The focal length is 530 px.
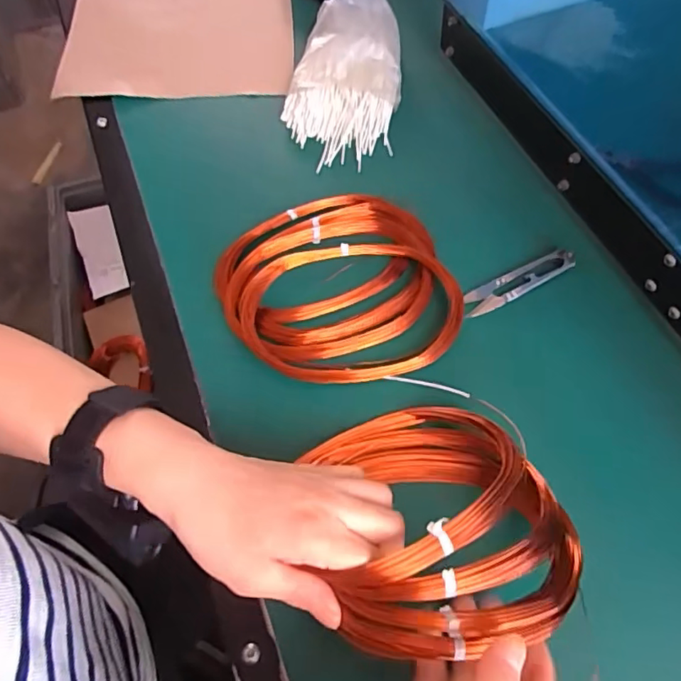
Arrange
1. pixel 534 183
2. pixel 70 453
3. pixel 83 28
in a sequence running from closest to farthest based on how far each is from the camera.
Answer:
pixel 70 453, pixel 534 183, pixel 83 28

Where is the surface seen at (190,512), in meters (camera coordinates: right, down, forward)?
(-0.075, 0.086, 0.267)

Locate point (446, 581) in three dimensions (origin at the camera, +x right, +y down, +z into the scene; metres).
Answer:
(0.052, 0.118, 0.261)

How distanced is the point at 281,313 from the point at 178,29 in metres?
0.433

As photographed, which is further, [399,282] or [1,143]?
[1,143]

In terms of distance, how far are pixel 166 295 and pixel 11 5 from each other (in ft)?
7.115

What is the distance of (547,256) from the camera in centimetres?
43.2

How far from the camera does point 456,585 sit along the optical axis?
0.262 m

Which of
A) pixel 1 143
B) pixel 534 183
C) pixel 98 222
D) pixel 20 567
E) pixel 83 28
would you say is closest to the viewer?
pixel 20 567

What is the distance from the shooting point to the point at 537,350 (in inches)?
15.55

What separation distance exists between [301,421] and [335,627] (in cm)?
15.1

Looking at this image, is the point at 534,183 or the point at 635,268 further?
the point at 534,183

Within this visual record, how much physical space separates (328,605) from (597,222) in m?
0.352

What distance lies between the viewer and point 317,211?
455mm

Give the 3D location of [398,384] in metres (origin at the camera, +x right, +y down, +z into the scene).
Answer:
(0.042, 0.032, 0.386)

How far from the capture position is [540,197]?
0.453m

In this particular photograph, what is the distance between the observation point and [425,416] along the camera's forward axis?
0.368 meters

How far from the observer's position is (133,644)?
1.307 feet

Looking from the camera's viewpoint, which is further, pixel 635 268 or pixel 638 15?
pixel 638 15

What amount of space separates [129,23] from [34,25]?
5.929ft

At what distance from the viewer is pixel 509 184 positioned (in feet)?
1.538

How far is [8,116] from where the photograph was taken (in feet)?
5.810

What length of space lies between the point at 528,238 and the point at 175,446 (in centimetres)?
32.0
